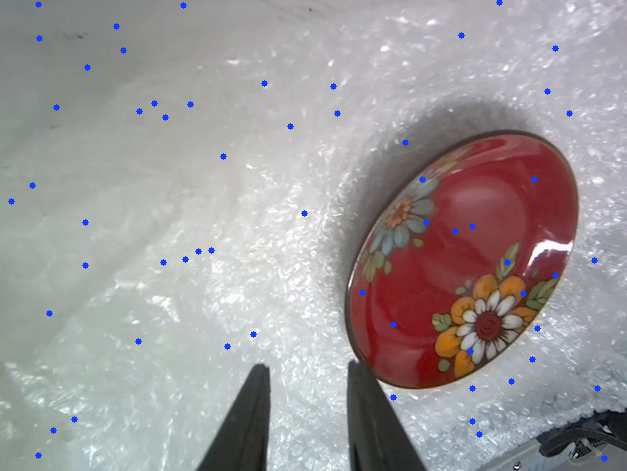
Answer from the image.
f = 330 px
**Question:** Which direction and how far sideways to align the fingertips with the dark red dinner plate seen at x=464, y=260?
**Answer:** Right 0.093 metres.

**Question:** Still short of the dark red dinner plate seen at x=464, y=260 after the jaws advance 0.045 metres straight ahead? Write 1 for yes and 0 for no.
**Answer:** 1

